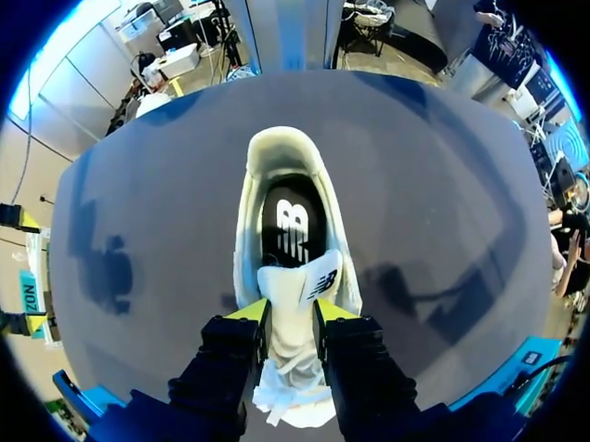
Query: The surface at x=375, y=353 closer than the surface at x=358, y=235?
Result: Yes.
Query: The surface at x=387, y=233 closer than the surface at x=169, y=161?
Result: Yes.
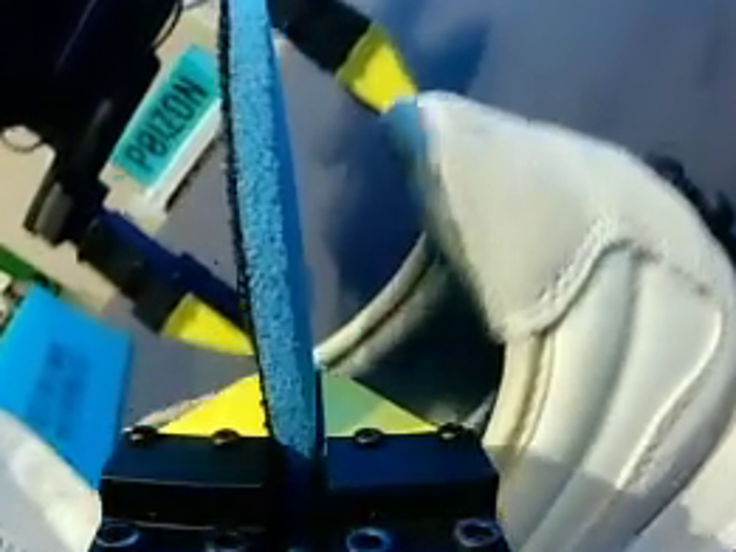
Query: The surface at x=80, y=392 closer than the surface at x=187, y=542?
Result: No.
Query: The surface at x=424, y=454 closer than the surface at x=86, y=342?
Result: Yes.
